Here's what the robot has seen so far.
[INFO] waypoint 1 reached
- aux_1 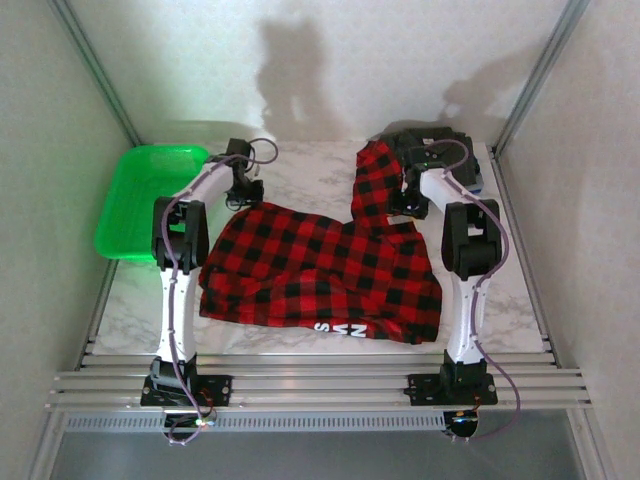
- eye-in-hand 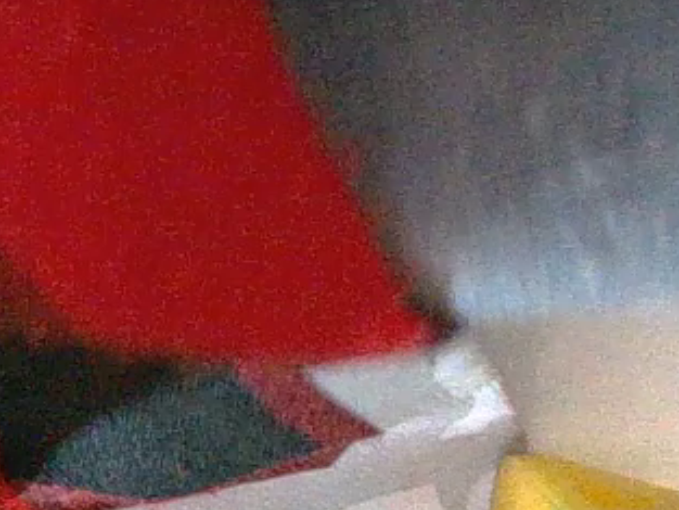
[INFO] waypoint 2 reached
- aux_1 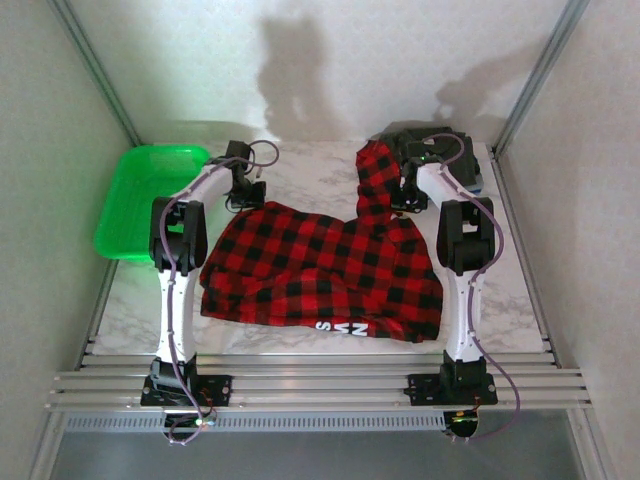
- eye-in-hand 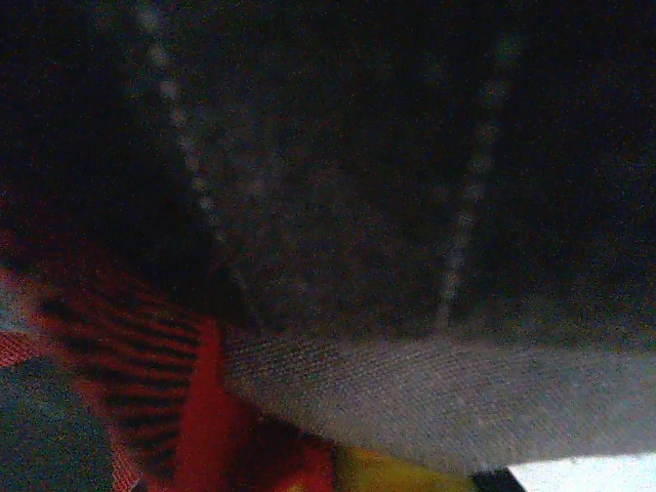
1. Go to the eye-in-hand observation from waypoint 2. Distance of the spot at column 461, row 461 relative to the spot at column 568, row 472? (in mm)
Straight line: 53 mm.
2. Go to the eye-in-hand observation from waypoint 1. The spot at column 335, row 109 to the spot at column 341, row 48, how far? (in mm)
About 6 mm.
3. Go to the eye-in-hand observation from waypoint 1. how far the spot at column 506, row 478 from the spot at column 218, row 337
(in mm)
About 33 mm.
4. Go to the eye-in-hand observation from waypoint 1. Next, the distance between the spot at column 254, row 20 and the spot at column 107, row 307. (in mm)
Around 32 mm.
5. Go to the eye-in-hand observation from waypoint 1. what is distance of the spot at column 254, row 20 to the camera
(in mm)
I'd say 75 mm.
